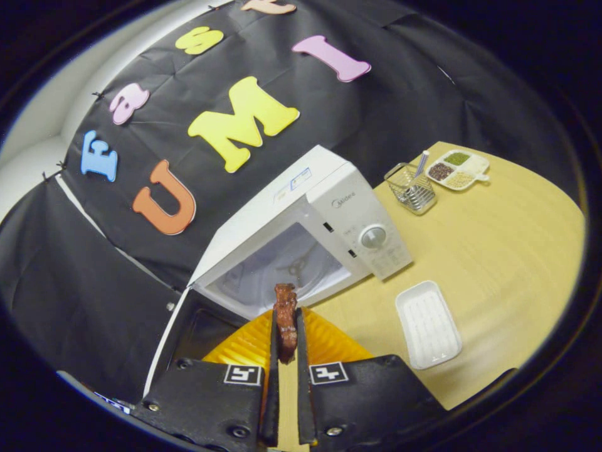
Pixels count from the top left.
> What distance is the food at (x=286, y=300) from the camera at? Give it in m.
0.136 m.
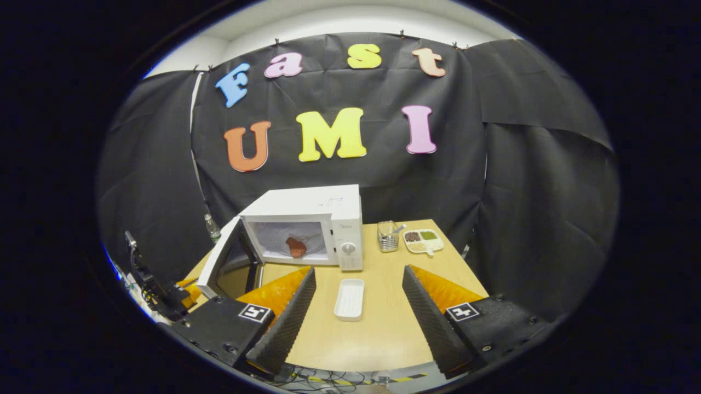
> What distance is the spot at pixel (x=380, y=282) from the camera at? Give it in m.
0.511 m.
